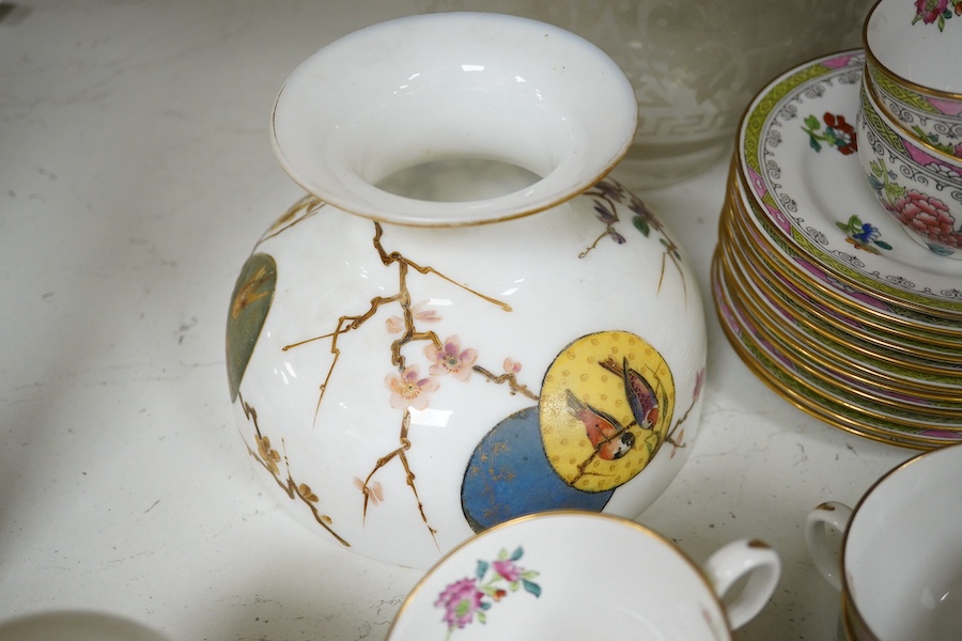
Prompt: Quick check: width of the white opaline glass vase? Tell me briefly.
Response: 0.189 m wide.

Prompt: Give the true size of the vase opening @ [454, 119] along its longest axis. Tell me briefly.
Response: Somewhere around 0.133 m.

Prompt: Estimate the teacup handle @ [741, 567]'s real width, not how big it looks in the image. Tell me briefly.
Response: Roughly 0.027 m.

Prompt: How much is the distance from the vase opening @ [454, 119] to the white opaline glass vase @ [462, 295]? Tell me briefly.
Response: Close to 0.080 m.

